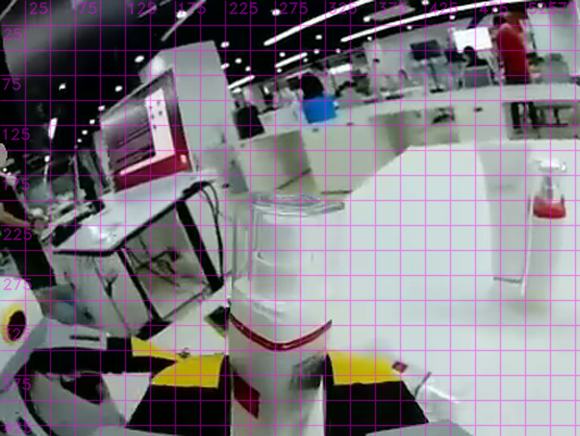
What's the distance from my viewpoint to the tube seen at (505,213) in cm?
Approx. 26 centimetres

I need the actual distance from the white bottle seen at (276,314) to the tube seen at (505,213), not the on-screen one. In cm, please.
Approx. 29 centimetres

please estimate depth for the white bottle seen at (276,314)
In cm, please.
Approx. 8 centimetres

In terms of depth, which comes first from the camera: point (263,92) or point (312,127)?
Point (312,127)

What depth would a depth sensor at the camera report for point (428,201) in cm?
Approx. 63 centimetres

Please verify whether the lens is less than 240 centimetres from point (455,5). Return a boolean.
False

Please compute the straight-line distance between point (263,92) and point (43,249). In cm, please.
Approx. 450 centimetres

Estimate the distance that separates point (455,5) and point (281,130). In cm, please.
Approx. 454 centimetres

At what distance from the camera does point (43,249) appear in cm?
Approx. 176 centimetres

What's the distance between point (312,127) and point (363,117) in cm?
Approx. 53 centimetres

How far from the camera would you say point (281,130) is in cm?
Approx. 330 centimetres

